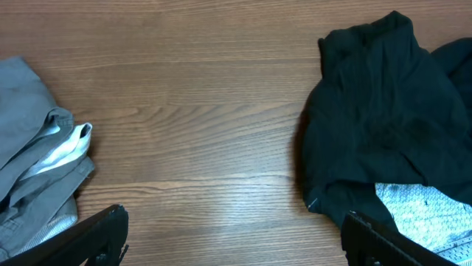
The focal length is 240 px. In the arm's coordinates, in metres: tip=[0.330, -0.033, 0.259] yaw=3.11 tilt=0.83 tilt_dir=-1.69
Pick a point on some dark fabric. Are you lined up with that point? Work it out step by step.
Dark fabric: pixel (389, 104)
Going straight down, the gripper lands at: (217, 224)
Offset right in the image ≈ 0.285 m
Offset up in the image ≈ 0.193 m
Image right, in the arm's axes = (cos(yaw), sin(yaw)) = (cos(3.11), sin(3.11)) = (-1.000, 0.032)
Image up, in the arm's axes = (-sin(yaw), cos(yaw)) = (-0.032, -1.000)
Move = offset right * image right + offset up * image up = 0.285 * (-1.000, 0.032) + 0.193 * (-0.032, -1.000) = (-0.291, -0.184) m
Target = tip + move = (0.330, -0.033) + (-0.291, -0.184) = (0.039, -0.217) m
Distance to move = sqrt((-0.291)^2 + (-0.184)^2) = 0.344 m
Lined up (within 0.02 m)? 0.344 >= 0.02, so no
